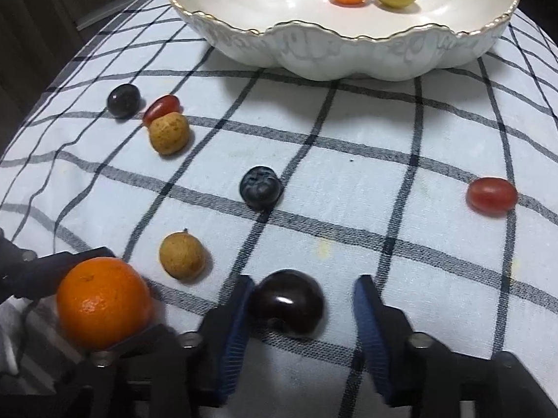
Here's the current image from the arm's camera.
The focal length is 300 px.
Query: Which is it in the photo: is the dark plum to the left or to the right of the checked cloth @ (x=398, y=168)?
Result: left
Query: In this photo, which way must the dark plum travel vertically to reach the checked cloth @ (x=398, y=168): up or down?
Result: up
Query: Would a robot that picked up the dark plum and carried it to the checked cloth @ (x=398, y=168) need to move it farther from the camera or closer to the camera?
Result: farther
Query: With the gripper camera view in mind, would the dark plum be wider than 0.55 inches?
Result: yep
